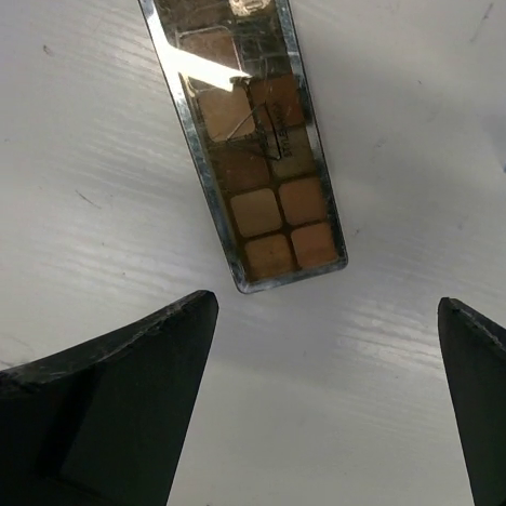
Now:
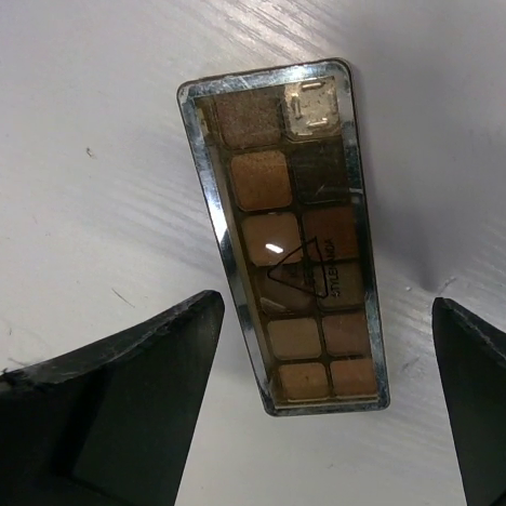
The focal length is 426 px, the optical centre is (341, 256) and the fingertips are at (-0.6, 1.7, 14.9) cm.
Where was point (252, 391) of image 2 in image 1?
[222, 269]
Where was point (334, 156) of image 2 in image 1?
[272, 24]
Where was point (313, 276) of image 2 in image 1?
[266, 139]
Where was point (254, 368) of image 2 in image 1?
[223, 246]
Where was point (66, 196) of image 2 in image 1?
[25, 97]
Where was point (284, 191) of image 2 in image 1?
[232, 61]
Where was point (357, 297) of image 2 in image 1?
[307, 161]
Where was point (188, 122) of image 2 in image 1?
[143, 2]
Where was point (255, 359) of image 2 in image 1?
[223, 238]
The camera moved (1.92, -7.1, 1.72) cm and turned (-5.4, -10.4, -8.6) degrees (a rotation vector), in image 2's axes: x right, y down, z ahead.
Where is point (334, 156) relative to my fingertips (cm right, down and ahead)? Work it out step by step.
Same point in image 1: (272, 24)
Lens distortion: small
Without the rotation = (272, 24) rotated by (5.4, 10.4, 8.6) degrees = (388, -32)
Parallax in y = -32 - 156 = -188 px
Pixels from centre = -32 - 256 = -288 px
Depth = (focal length * move down - pixels from centre * move ahead) / parallax = (426 * (-7.1) - (-288) * 1.72) / (-188) = (-3024.6 - (-495.36)) / (-188) = -2529.24 / (-188) = 13.5 cm
Right of the camera = (x - centre x) * depth / focal length = (334 - 341) * 13.5 / 426 = -0.2 cm
Down from the camera = (y - centre y) * depth / focal length = (156 - 256) * 13.5 / 426 = -3.2 cm
Offset = (right, down, depth) - fingertips = (-0.2, -3.2, 13.5) - (-0.6, 1.7, 14.9) = (0.4, -4.9, -1.4) cm
Would the fingertips close on that exact spot? no
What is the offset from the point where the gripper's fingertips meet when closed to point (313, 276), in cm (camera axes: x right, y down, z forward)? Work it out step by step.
Same point in image 1: (266, 139)
Lens distortion: small
Without the rotation = (266, 139) rotated by (5.4, 10.4, 8.6) degrees = (364, 92)
Parallax in y = 92 - 276 = -184 px
Pixels from centre = 92 - 256 = -164 px
Depth = (focal length * move down - pixels from centre * move ahead) / parallax = (426 * (-7.1) - (-164) * 1.72) / (-184) = (-3024.6 - (-282.08)) / (-184) = -2742.52 / (-184) = 14.9 cm
Right of the camera = (x - centre x) * depth / focal length = (313 - 341) * 14.9 / 426 = -1.0 cm
Down from the camera = (y - centre y) * depth / focal length = (276 - 256) * 14.9 / 426 = 0.7 cm
Offset = (right, down, depth) - fingertips = (-1.0, 0.7, 14.9) - (-0.6, 1.7, 14.9) = (-0.4, -1.0, 0.0) cm
Would the fingertips close on that exact spot? maybe
